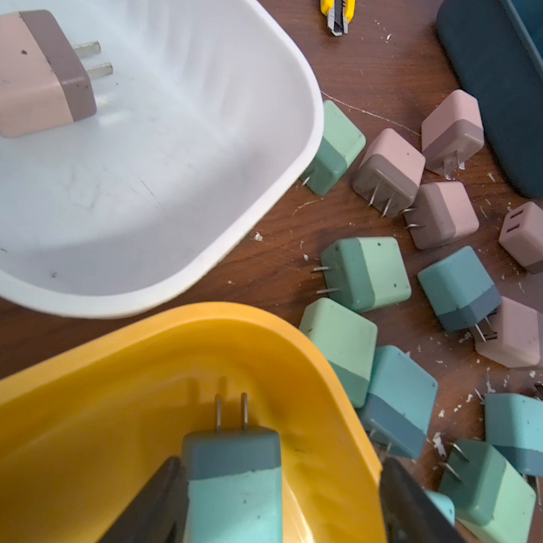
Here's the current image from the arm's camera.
What's the spacing between the jaw tips and the teal-blue cube plug at column 233, row 486?
Answer:
About 0.046 m.
